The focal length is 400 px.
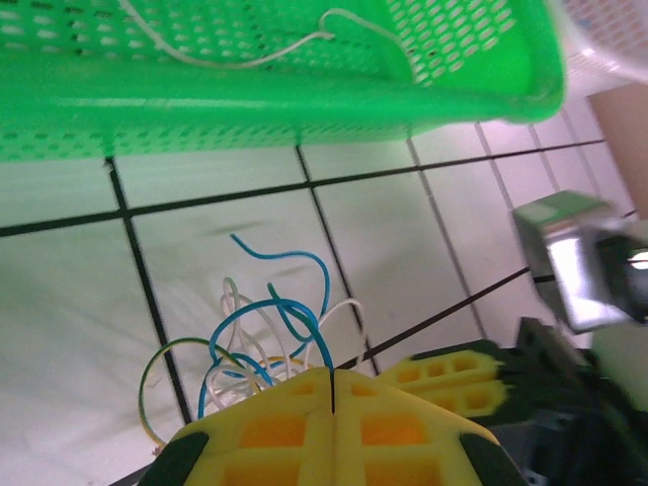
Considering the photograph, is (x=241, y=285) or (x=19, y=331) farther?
(x=241, y=285)

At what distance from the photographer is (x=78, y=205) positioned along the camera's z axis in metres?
0.160

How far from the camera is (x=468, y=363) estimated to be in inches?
6.50

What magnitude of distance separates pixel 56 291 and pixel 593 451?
0.195 m

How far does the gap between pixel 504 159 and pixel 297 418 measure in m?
0.354

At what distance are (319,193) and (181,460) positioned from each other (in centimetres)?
18.5

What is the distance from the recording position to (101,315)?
154 mm

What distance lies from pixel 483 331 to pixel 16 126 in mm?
277

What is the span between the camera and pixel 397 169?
0.903ft

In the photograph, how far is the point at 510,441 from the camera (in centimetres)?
12.8

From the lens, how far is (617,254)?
0.117 m

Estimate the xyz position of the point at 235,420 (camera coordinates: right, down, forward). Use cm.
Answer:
(-1.5, 3.0, 6.8)

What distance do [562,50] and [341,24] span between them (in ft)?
0.461

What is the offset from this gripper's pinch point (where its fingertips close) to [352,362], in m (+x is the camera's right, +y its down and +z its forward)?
(0.015, 0.028, 0.118)

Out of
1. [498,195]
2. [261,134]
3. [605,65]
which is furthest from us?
[498,195]

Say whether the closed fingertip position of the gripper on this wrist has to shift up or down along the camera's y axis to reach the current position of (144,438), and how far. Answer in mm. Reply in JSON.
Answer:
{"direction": "down", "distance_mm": 39}

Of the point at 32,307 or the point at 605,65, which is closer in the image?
the point at 32,307

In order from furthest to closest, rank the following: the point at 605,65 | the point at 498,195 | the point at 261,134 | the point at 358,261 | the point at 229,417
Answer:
1. the point at 498,195
2. the point at 605,65
3. the point at 358,261
4. the point at 261,134
5. the point at 229,417

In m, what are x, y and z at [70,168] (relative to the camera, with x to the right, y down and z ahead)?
(-0.103, -0.031, 0.162)

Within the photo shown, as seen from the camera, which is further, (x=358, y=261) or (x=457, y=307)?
(x=457, y=307)

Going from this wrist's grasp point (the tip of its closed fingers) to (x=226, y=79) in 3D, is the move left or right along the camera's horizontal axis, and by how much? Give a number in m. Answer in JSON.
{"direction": "left", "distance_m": 0.025}

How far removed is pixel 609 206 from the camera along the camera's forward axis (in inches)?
4.84

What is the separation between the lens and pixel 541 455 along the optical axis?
13.1 cm

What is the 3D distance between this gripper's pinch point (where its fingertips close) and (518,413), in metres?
0.075

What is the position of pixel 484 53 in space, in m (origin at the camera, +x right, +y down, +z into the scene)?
(0.104, -0.123, 0.254)

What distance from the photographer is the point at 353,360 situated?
0.697 ft

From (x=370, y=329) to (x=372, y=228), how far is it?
0.203 ft
